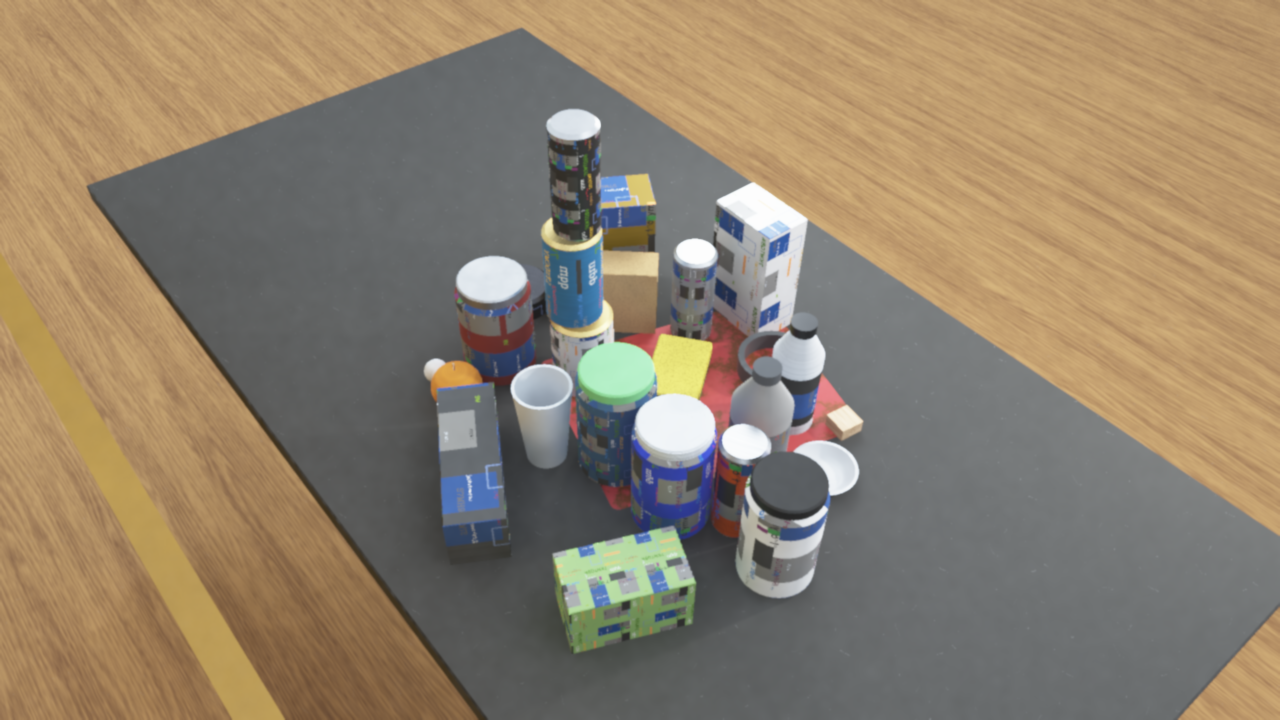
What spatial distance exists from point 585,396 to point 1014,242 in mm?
2109

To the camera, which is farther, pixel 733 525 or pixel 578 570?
pixel 733 525

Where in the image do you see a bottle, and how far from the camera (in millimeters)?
[801,367], 1157 millimeters

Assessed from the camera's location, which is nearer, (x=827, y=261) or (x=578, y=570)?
(x=578, y=570)

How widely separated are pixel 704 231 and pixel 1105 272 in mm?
1715

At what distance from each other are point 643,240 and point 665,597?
1.621 ft

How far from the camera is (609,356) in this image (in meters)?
1.11

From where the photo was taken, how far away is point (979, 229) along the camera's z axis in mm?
2905

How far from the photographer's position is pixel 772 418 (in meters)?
1.08

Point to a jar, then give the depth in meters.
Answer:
(611, 409), 1.082 meters

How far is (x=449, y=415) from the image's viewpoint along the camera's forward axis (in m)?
1.16

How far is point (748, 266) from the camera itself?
1.28 m

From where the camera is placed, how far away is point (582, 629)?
1005 mm

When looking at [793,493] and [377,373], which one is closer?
[793,493]

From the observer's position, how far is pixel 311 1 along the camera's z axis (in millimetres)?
3793

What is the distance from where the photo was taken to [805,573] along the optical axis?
3.466 feet

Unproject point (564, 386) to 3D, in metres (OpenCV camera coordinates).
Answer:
(-0.083, 0.029, 1.158)

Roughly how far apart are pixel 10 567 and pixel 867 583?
1811mm

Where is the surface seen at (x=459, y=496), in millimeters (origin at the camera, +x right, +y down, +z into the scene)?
(-186, 141, 1081)
